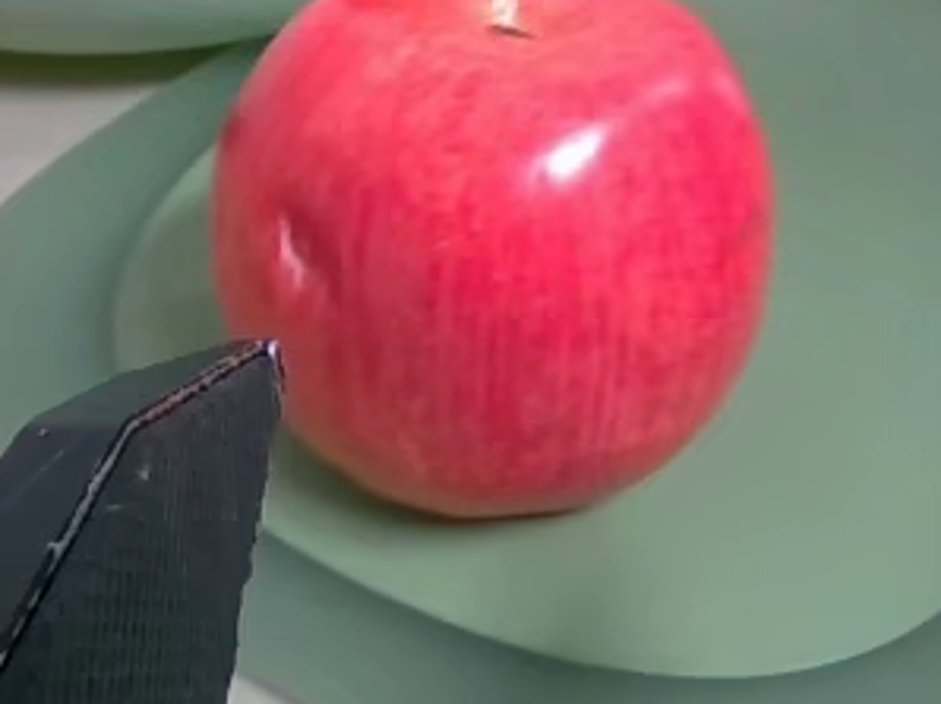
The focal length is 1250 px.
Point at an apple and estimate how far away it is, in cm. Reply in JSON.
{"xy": [491, 165], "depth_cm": 14.2}
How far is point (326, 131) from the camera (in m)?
0.147
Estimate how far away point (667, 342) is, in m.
0.153
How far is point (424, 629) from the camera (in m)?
0.162
